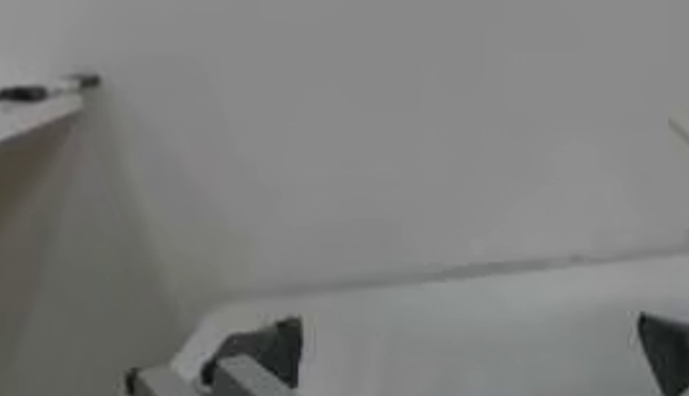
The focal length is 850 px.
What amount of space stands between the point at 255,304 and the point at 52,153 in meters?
0.230

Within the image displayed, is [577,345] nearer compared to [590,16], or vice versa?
[577,345]

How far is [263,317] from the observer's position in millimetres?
749

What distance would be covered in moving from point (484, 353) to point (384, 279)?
0.183 metres

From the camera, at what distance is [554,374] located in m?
0.571

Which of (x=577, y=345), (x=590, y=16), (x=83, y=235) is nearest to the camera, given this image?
(x=577, y=345)

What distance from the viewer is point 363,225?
0.772m

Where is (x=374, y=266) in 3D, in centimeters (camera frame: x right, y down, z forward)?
(2.9, 6.1, 78.1)

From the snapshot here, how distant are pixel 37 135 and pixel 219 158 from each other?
6.57 inches

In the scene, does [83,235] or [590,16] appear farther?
[83,235]

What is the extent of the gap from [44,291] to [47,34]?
242 millimetres

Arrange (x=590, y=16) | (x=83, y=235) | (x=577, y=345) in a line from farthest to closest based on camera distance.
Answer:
(x=83, y=235) → (x=590, y=16) → (x=577, y=345)

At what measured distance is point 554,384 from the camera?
0.560m

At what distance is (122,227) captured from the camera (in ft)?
2.640

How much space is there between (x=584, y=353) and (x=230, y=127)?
364 millimetres

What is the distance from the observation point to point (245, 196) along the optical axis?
77.9 cm

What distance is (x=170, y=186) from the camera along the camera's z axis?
786 millimetres

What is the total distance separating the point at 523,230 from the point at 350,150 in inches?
6.69

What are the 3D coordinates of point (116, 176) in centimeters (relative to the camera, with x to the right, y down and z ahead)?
(-20.4, -2.1, 79.1)

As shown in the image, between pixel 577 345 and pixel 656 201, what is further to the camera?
pixel 656 201

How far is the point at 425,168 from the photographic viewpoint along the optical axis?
0.749 m

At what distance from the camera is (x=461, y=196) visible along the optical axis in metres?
0.751

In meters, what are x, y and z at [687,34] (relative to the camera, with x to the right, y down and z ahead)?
(0.291, -0.138, 0.682)
